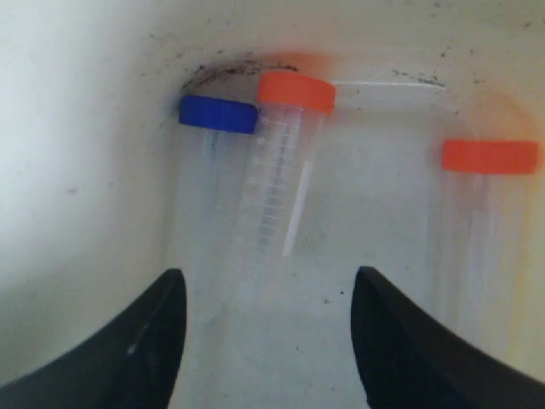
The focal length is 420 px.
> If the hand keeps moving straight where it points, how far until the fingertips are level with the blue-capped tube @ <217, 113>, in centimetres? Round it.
approximately 8 cm
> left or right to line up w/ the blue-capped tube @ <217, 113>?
left
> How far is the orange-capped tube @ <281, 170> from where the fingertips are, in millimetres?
approximately 92 mm
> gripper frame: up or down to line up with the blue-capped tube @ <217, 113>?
up
